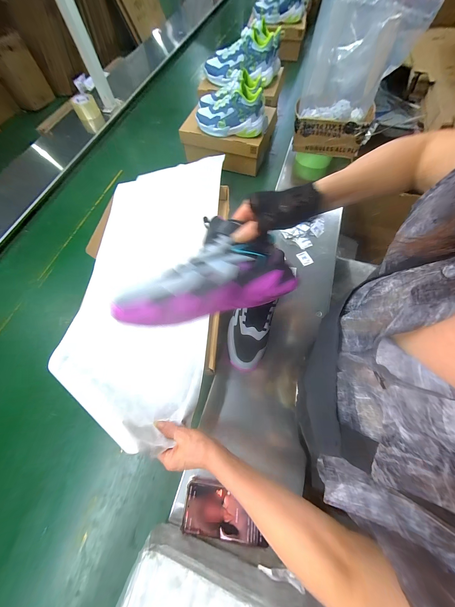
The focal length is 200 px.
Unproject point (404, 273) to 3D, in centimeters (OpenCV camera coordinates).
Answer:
(17.9, -3.0, 20.5)

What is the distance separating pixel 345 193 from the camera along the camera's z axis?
0.953 ft

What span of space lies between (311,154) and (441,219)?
69.5cm

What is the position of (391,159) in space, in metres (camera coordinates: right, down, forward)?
(0.225, -0.198, 0.279)

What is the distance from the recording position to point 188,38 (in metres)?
1.47

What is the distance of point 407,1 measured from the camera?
434 millimetres

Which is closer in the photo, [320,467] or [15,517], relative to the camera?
[320,467]

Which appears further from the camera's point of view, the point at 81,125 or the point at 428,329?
the point at 81,125

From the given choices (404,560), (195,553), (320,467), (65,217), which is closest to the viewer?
(404,560)

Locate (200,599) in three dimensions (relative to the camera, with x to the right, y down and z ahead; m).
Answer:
(-0.039, 0.436, 0.299)

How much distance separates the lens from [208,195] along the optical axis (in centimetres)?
69.8

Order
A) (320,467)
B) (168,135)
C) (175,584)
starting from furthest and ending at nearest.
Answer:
(168,135), (175,584), (320,467)

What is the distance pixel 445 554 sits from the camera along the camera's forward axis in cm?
11.2

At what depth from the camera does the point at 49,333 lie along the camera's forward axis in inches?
24.89

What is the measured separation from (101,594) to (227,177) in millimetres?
1135

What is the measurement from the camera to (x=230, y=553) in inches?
14.25

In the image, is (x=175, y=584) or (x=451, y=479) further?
(x=175, y=584)

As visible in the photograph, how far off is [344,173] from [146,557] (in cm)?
65.0

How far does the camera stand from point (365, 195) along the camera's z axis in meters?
0.30

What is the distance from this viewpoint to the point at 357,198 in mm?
309

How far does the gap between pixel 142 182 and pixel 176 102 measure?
802mm

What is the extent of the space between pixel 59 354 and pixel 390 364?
51.1 centimetres

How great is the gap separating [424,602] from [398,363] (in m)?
0.15
